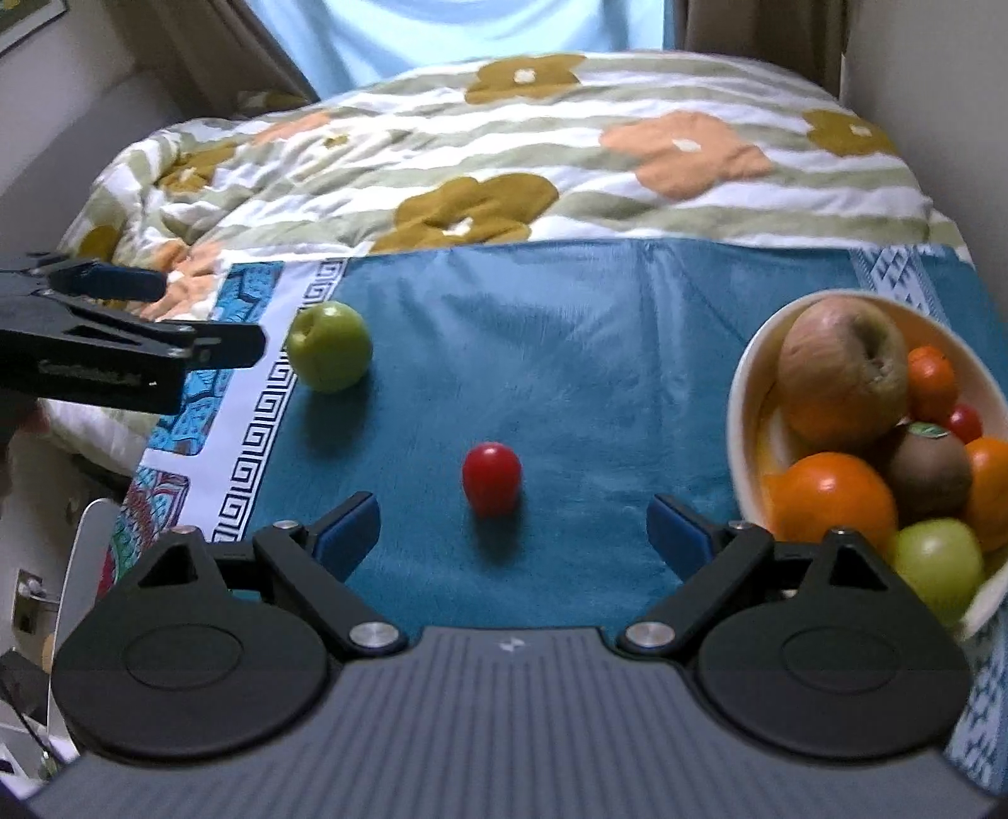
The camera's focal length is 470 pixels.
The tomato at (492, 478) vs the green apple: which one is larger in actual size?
green apple
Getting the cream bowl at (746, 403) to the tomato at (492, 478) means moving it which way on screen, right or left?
left
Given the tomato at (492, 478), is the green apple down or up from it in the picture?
up
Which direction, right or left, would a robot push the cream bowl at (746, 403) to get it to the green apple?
left
